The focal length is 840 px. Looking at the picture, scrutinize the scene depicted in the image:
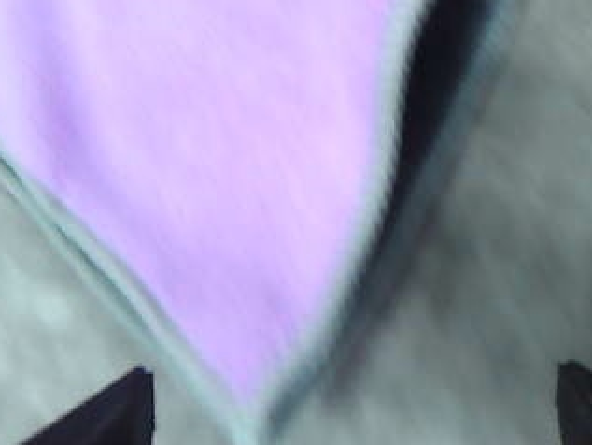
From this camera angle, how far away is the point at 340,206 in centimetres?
15.9

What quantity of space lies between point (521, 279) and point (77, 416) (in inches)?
3.09

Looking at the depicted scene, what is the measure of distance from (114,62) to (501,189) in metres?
0.113

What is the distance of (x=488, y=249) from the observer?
153 millimetres

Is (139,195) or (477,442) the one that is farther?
(139,195)

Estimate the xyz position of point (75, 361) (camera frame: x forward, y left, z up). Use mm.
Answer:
(250, 63, -40)

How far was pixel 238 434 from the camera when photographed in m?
0.180

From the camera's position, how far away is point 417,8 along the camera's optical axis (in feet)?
0.475

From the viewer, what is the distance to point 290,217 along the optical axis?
6.68 inches

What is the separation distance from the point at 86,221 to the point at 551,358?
0.129 meters

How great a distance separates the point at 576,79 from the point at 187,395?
0.122 metres

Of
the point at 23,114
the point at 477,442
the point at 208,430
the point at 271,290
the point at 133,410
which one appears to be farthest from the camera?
the point at 23,114

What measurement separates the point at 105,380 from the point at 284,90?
10.9 cm

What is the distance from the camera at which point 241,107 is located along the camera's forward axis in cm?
18.2

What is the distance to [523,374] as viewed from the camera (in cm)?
14.6

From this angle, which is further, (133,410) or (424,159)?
(424,159)

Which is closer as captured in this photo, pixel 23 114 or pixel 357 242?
pixel 357 242

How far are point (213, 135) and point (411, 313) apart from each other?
0.060 metres

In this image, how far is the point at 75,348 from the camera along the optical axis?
251mm

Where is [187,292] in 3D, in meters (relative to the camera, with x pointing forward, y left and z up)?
(0.191, 0.024, -0.016)

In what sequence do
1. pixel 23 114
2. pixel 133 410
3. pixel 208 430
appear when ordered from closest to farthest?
pixel 133 410, pixel 208 430, pixel 23 114

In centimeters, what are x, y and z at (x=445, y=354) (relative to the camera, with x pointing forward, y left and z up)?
(15.8, -2.8, -2.5)

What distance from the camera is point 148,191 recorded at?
8.09 inches
